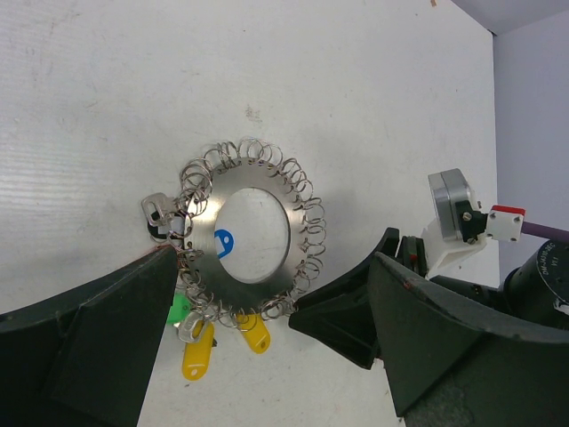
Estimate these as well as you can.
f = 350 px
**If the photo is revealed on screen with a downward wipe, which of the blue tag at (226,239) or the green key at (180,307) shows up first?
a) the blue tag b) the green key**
a

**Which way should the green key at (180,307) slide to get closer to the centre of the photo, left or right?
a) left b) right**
b

